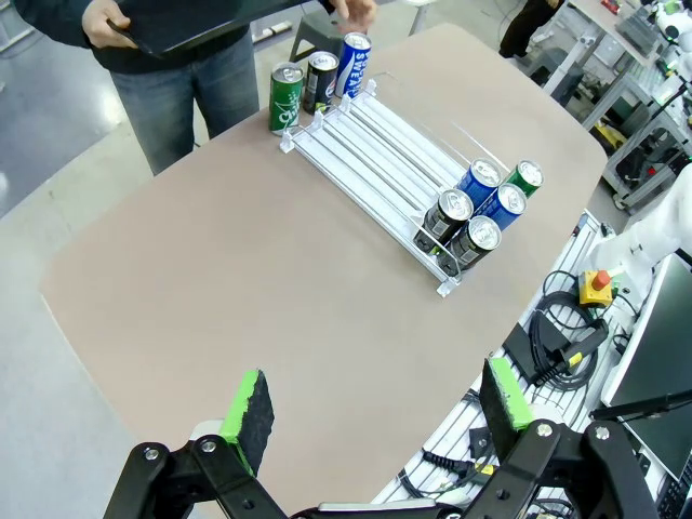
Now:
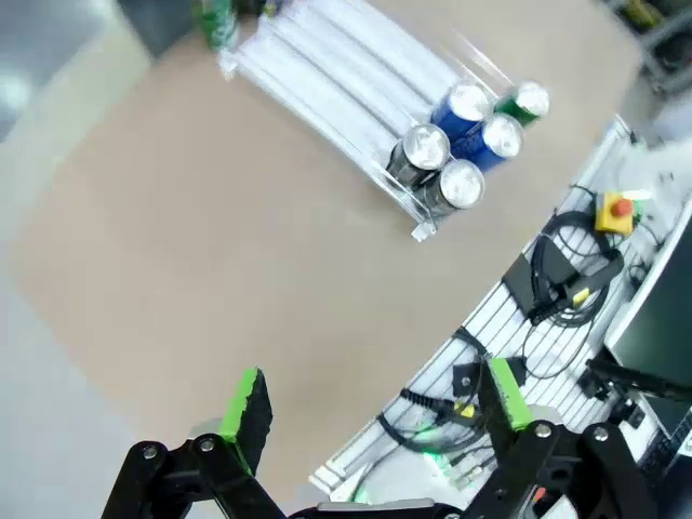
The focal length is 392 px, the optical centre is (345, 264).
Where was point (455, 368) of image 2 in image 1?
[471, 431]
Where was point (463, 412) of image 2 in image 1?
[482, 470]
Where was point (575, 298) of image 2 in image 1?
[571, 361]
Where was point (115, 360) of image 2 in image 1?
[149, 389]
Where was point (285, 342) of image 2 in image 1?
[330, 379]
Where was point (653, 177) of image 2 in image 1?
[625, 253]
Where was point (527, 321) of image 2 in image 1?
[530, 386]
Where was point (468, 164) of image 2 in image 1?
[488, 219]
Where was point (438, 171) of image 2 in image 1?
[466, 222]
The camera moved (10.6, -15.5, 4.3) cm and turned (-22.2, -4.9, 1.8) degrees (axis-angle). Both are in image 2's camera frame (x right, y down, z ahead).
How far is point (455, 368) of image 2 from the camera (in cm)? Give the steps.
Same point in image 1: (471, 431)
Lens distortion: too large to triangulate
Depth by eye: about 67.9 cm
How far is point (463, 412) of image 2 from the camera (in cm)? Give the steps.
Same point in image 1: (482, 470)
Lens distortion: too large to triangulate
Depth by eye: about 65.2 cm
